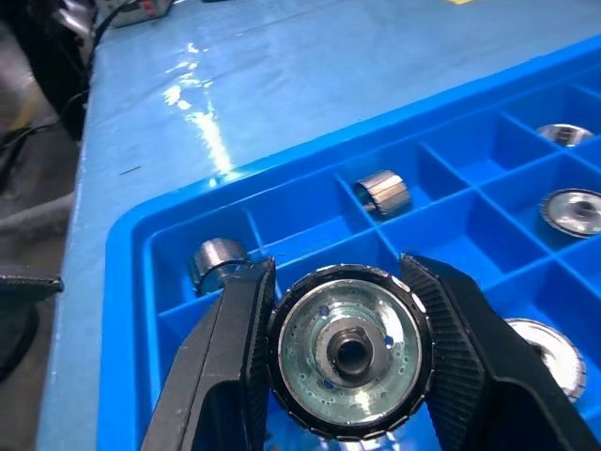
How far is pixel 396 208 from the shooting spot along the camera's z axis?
0.657 feet

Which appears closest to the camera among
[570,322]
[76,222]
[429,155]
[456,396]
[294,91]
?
[456,396]

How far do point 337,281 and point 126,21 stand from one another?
653mm

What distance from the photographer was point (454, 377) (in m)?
0.068

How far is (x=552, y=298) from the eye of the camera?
0.528 ft

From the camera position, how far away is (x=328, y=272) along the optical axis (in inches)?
3.27

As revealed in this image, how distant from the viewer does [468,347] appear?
64 mm

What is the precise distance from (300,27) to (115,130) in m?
0.264

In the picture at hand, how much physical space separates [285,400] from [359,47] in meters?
0.413

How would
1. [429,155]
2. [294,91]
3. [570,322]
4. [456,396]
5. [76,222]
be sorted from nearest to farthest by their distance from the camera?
[456,396] → [570,322] → [429,155] → [76,222] → [294,91]

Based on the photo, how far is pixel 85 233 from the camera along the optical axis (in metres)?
0.287

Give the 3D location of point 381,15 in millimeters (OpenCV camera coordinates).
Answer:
(107, -259, 455)

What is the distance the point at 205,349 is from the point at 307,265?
9.3cm

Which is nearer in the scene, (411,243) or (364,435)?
(364,435)

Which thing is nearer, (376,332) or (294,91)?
(376,332)

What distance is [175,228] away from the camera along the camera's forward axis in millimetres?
190

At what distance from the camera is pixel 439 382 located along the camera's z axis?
7.4 cm

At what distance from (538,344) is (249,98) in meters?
0.324

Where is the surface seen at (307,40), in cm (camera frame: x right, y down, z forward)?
(1.6, -22.2, 44.5)

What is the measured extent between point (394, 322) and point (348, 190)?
12.9cm

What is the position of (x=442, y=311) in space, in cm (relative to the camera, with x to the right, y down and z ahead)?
(2.9, 1.7, 7.4)

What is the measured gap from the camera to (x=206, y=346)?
0.065 meters

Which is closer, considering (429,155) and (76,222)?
(429,155)
